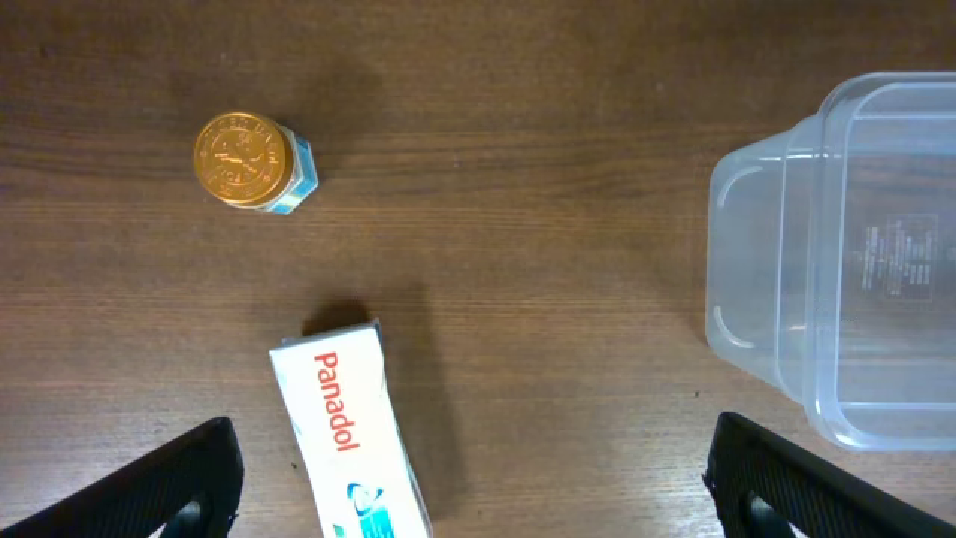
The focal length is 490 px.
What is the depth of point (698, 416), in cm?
27.0
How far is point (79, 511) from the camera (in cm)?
6.1
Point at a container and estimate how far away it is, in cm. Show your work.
Pixel: (831, 248)
Opposite edges: (830, 93), (830, 440)
Apparent size = 440 − 93 = 347 px
True size ≈ 12.4 cm
Distance = focal length × true size / apparent size = 490 × 12.4 / 347 = 17.5 cm
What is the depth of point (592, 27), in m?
0.256
